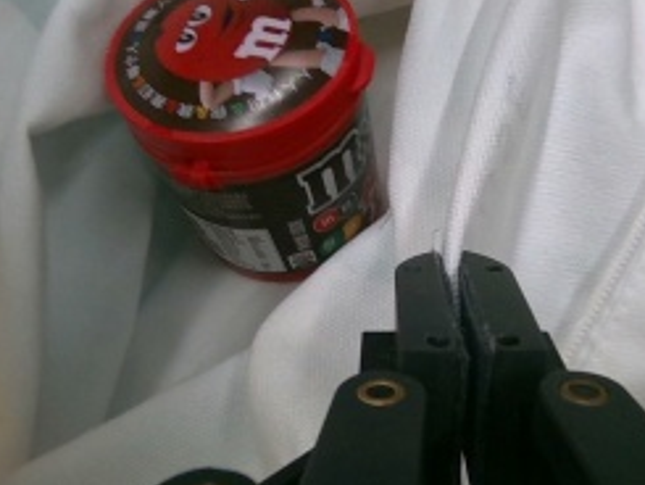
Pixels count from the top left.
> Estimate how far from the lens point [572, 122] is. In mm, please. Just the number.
128
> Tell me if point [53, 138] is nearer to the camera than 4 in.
No.
